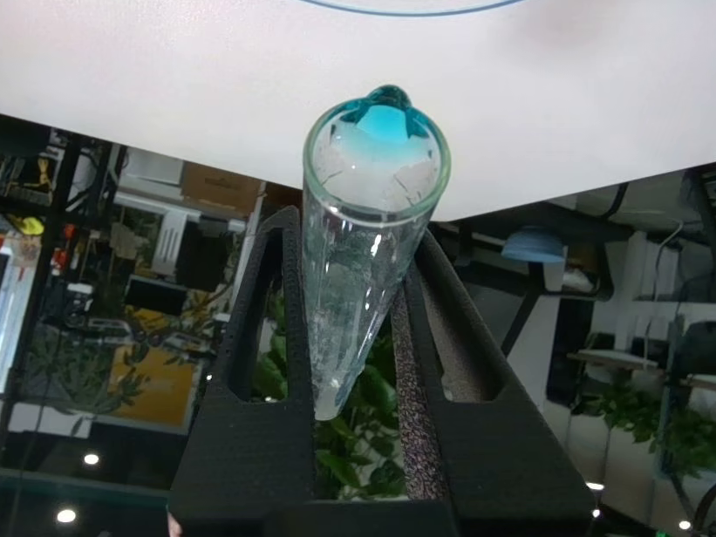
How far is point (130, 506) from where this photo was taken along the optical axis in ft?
12.608

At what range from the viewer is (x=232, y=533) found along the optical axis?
6.8 centimetres

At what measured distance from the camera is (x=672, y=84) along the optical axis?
21.0cm

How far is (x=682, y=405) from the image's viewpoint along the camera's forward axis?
3.053m

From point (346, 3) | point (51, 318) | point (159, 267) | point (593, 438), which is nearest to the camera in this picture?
point (346, 3)

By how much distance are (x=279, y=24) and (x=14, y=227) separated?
6.669ft

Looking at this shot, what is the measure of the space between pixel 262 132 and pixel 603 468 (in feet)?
11.795

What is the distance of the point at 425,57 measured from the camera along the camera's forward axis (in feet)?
0.728

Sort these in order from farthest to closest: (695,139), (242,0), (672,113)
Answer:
(695,139), (672,113), (242,0)

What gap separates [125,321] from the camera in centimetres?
254.0

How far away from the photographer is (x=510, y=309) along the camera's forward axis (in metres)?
2.341

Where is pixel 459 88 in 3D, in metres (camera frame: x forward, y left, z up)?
(0.243, -0.042, 0.077)

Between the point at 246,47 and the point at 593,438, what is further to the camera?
the point at 593,438

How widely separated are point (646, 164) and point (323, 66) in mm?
168

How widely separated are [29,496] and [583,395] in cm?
357.8

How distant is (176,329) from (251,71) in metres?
2.609

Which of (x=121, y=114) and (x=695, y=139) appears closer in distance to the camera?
(x=695, y=139)

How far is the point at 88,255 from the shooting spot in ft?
7.845

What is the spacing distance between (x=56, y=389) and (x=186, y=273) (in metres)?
1.445

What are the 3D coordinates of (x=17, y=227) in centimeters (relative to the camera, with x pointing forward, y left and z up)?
(185.4, 120.1, 14.5)

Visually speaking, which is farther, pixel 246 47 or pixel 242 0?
pixel 246 47

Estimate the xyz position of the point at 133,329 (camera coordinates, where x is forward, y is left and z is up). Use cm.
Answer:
(256.1, 105.7, -29.0)

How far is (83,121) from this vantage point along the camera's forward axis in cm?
41.2
